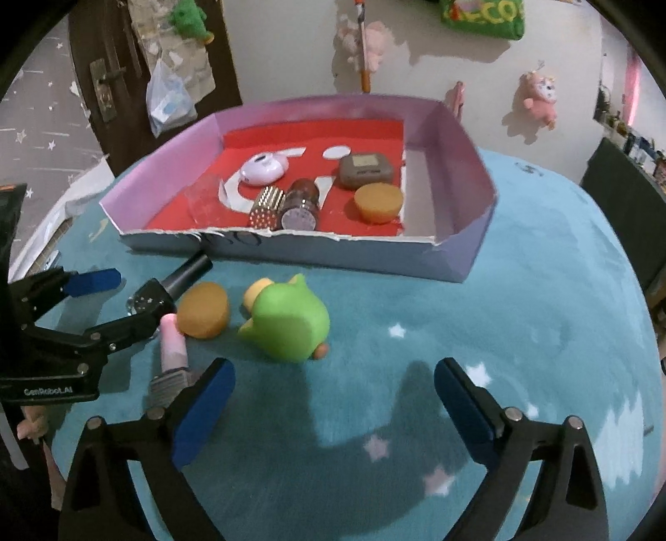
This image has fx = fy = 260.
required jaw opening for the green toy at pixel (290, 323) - 37 millimeters
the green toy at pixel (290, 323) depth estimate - 113 millimeters
